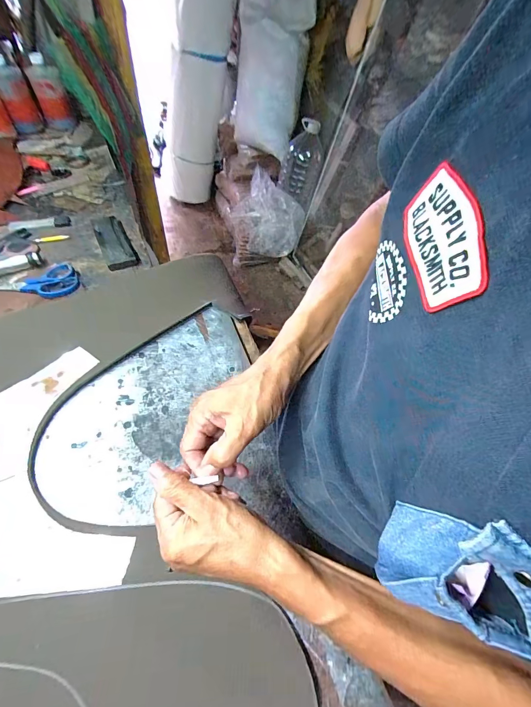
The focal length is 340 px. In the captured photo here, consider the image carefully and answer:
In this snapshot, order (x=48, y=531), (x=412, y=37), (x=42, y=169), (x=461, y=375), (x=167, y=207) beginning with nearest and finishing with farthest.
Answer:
(x=461, y=375) → (x=48, y=531) → (x=42, y=169) → (x=412, y=37) → (x=167, y=207)

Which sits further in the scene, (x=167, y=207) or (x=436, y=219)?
(x=167, y=207)

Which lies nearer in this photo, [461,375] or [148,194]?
[461,375]

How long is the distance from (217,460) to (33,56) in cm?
107.9

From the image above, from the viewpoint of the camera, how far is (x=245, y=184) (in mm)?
1857

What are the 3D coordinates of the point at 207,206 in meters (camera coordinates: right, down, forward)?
(-0.368, -0.924, 2.110)

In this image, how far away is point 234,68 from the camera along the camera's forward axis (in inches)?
79.15

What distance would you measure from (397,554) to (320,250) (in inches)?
72.42

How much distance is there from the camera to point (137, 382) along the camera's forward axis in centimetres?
48.0

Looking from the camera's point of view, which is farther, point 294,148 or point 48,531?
point 294,148

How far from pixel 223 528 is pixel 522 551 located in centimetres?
18.9

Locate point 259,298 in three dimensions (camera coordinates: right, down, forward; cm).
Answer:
(-3.0, -29.0, 177.9)

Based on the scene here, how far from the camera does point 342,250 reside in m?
0.364

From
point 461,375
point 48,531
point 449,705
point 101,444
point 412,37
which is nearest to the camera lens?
point 461,375

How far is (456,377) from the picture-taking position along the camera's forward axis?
0.186 meters

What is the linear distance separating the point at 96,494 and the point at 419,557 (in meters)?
0.360

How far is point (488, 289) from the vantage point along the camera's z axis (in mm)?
169

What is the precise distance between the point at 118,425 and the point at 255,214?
1526mm

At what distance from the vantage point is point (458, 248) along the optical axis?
7.13 inches

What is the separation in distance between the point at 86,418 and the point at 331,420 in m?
0.339

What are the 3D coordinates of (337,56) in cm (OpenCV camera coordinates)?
(33.3, -137.6, 154.9)

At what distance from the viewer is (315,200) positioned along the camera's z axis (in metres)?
1.681

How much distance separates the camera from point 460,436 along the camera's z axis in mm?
184
